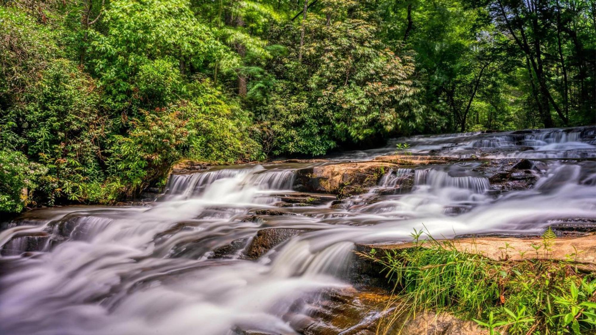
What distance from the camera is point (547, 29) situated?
15.7 m

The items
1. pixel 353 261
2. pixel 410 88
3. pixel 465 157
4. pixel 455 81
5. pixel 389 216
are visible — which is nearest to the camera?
pixel 353 261

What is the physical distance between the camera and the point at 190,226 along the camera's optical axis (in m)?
5.80

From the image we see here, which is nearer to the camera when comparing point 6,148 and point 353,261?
point 353,261

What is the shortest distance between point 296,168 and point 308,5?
45.2ft

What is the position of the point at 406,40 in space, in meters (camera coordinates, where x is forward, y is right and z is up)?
(18.98, 6.18, 7.25)

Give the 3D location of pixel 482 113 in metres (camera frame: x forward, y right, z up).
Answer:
(29.27, 16.21, 4.73)

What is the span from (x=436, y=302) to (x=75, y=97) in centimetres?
966

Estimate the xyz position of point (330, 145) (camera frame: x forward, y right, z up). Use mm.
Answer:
(14227, 1378, 952)

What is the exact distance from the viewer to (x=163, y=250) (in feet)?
17.0

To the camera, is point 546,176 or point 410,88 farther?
point 410,88

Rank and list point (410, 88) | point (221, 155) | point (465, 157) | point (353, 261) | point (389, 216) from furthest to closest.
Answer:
point (410, 88) > point (221, 155) > point (465, 157) > point (389, 216) > point (353, 261)

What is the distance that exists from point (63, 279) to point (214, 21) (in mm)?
12923

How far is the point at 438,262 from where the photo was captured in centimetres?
251

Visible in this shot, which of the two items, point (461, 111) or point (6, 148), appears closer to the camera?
point (6, 148)

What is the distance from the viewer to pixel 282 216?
5.86 meters

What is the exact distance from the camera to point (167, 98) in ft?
33.8

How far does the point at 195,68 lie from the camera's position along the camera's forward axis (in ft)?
51.0

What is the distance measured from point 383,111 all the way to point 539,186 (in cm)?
821

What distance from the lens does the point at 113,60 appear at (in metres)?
10.1

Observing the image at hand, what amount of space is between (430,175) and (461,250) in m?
4.46

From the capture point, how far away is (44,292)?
439cm

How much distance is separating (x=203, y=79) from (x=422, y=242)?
12.6m
